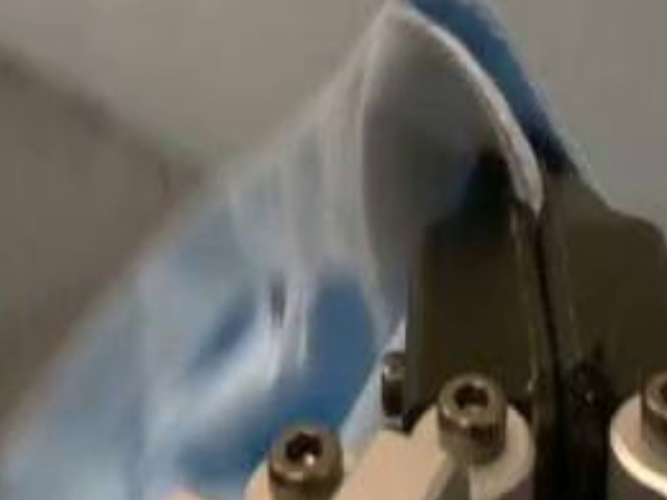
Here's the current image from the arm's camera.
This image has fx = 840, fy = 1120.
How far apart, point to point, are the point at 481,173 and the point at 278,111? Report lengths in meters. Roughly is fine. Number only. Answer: 0.63
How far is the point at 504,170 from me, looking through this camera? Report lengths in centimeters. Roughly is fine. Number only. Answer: 14
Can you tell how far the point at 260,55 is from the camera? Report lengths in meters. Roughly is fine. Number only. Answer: 0.76
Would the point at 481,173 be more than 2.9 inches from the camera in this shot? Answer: Yes.
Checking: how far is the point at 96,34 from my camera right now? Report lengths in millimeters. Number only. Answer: 931
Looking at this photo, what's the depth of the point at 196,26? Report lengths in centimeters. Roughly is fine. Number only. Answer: 81
